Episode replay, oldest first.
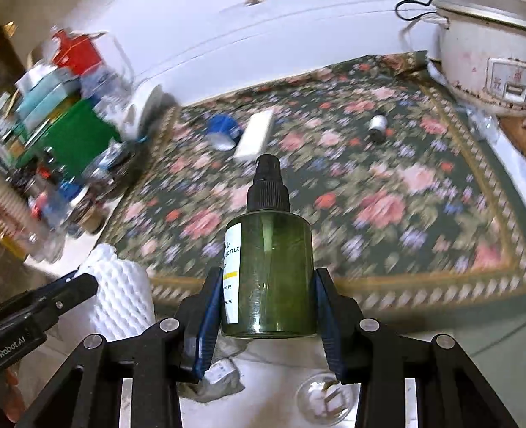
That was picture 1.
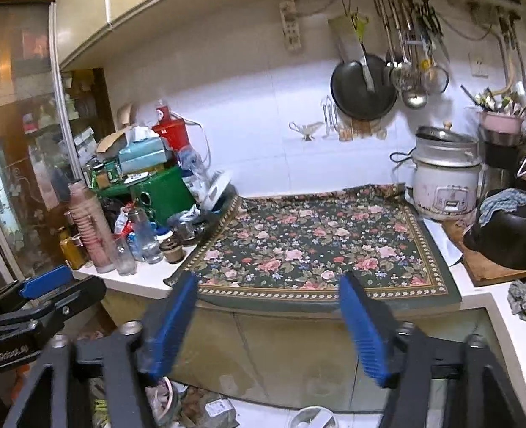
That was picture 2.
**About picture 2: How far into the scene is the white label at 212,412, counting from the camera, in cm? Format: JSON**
{"value_cm": 89.8}

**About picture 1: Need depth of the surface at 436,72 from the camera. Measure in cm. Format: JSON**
{"value_cm": 37.9}

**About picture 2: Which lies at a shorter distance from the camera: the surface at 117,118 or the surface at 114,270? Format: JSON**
{"value": "surface at 114,270"}

